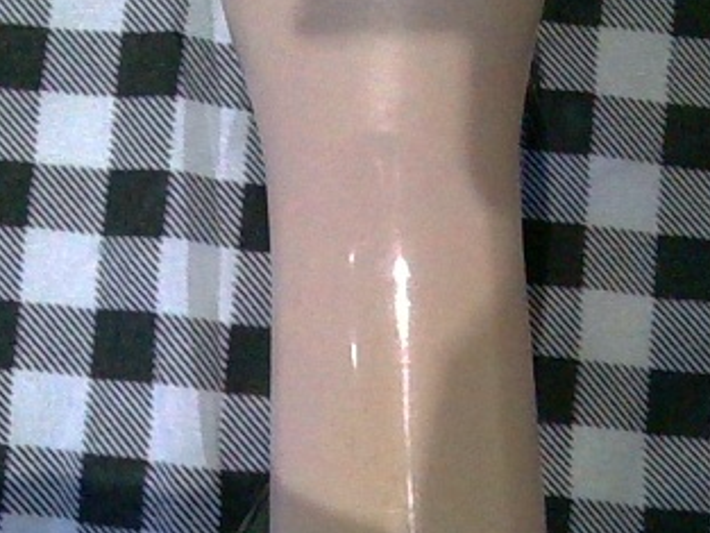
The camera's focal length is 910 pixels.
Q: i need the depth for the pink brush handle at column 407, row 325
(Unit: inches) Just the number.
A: 2.9
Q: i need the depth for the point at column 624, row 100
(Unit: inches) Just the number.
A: 5.4
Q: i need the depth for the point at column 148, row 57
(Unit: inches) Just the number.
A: 5.0
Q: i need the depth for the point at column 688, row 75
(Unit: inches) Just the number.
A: 5.4
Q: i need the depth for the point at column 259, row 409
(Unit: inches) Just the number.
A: 4.9
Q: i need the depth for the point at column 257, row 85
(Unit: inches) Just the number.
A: 3.5
